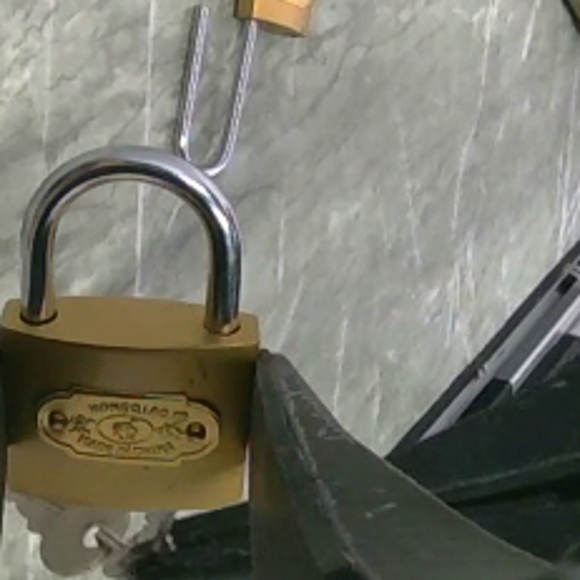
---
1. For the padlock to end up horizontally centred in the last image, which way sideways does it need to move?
right
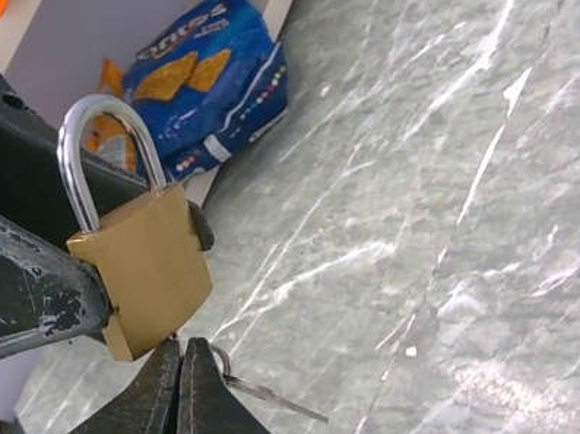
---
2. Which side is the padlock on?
left
